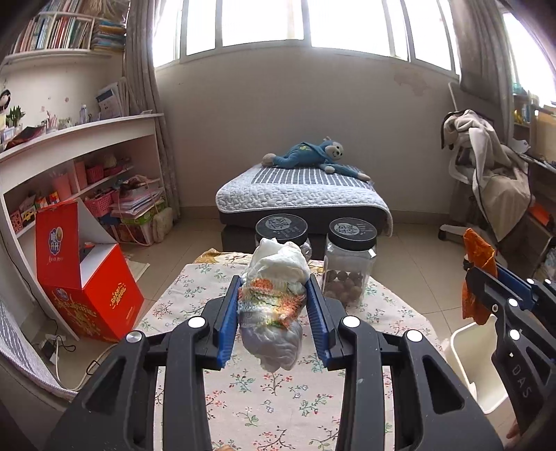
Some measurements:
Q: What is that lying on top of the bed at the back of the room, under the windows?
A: A blue plush toy
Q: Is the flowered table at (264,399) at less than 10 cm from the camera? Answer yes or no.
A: No.
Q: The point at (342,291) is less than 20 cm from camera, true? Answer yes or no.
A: No.
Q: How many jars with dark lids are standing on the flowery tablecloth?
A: There are two jars with dark lids.
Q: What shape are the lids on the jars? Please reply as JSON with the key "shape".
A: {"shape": "round"}
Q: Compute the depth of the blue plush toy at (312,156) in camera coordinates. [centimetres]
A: 88.4
